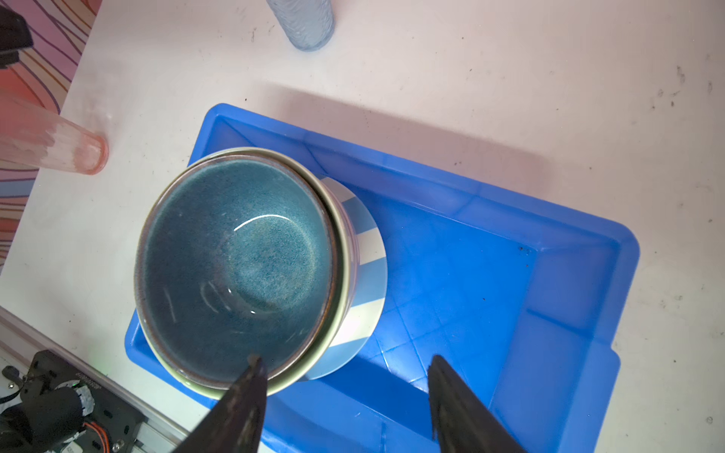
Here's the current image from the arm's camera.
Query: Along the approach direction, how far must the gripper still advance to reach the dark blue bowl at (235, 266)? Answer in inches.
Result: 4.9 in
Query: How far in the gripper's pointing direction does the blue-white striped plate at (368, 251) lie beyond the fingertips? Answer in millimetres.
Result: 154 mm
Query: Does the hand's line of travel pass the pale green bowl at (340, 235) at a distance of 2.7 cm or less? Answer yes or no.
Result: Yes
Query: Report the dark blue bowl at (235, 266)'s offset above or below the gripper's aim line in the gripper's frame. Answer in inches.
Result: Down by 1.7 in
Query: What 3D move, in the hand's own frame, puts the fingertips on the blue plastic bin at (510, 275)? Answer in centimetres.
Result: Right by 17.2 cm, down by 7.4 cm and forward by 15.0 cm
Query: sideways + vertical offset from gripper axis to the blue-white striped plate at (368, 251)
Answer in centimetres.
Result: Right by 2.3 cm and down by 4.9 cm
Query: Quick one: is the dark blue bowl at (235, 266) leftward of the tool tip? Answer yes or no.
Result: Yes
